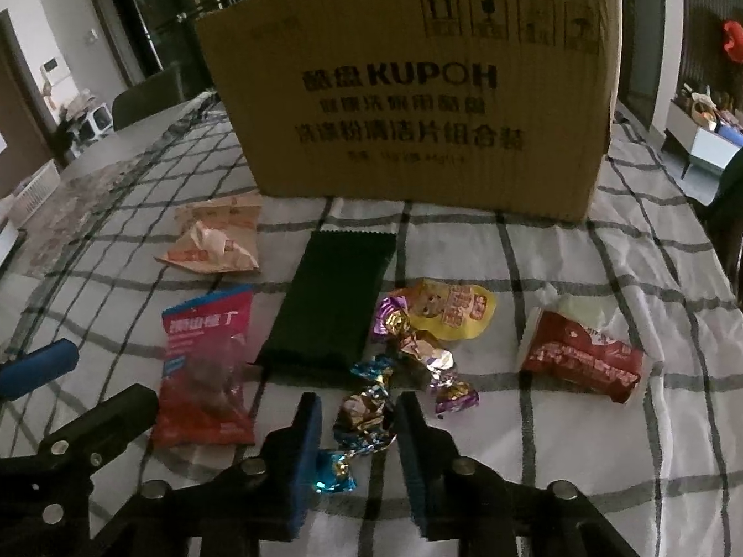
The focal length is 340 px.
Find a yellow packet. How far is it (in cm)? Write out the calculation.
Pixel: (452, 311)
Endpoints: (408, 307), (492, 315)
Size in pixels = √((492 − 408)² + (315 − 307)²) = 84 px
True size ≈ 3.6 cm
Depth = focal length × true size / size in pixels = 340 × 3.6 / 84 = 14.6 cm
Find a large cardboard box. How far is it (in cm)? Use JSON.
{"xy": [440, 80], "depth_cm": 13.4}
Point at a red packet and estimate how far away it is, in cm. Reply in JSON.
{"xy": [200, 389], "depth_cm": 13.9}
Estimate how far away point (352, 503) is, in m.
0.12
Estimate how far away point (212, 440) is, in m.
0.13
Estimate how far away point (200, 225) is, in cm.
18.4
